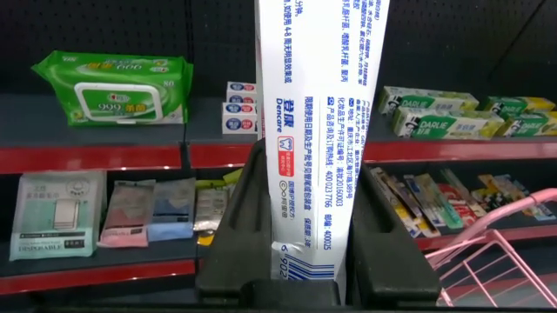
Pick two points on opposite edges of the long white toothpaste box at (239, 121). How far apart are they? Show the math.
True span ≈ 5.4 cm
Endpoints: (239, 103), (239, 133)
Span in pixels = 133 - 103 = 30 px
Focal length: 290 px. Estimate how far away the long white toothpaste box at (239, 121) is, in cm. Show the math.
Distance from the camera = focal length * true span / span in pixels = 290 * 5.4 / 30 = 52.2 cm
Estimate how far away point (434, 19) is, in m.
0.739
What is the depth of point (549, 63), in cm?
90.1
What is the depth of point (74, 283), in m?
0.747
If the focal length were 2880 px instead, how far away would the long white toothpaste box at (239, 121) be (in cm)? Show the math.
Distance from the camera = focal length * true span / span in pixels = 2880 * 5.4 / 30 = 518.4 cm
